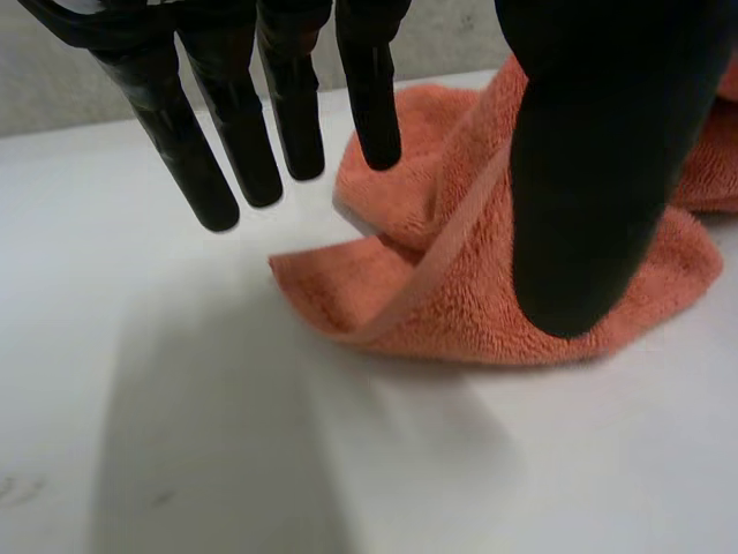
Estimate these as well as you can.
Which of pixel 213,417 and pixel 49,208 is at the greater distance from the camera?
pixel 49,208
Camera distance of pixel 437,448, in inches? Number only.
6.7
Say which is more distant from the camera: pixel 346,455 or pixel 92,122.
pixel 92,122
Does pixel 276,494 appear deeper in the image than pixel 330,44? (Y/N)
N
